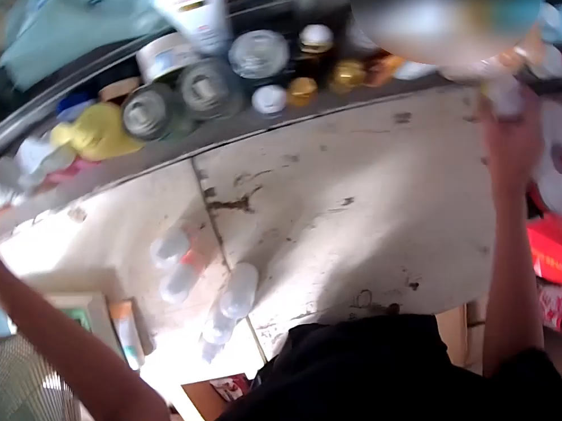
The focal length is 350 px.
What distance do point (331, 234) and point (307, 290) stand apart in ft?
0.33

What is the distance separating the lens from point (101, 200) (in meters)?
0.53

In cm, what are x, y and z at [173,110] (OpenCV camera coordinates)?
(-11.1, -10.5, 33.8)

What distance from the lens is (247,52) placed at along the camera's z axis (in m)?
0.28

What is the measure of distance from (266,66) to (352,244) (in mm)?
330

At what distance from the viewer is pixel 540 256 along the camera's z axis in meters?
1.01

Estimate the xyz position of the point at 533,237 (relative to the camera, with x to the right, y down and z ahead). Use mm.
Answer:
(994, 87, 1106)

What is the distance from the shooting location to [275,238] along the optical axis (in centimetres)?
54.0

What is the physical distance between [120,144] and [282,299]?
35.1 centimetres

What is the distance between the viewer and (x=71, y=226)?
538mm

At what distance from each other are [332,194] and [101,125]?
341mm

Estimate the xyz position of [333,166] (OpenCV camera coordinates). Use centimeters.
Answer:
(7.8, -6.7, 51.8)

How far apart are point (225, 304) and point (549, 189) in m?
0.73

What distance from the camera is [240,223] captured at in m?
0.54

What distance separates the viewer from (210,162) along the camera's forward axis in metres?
0.53

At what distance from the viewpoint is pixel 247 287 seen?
0.48 m

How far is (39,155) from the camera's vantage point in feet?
0.94
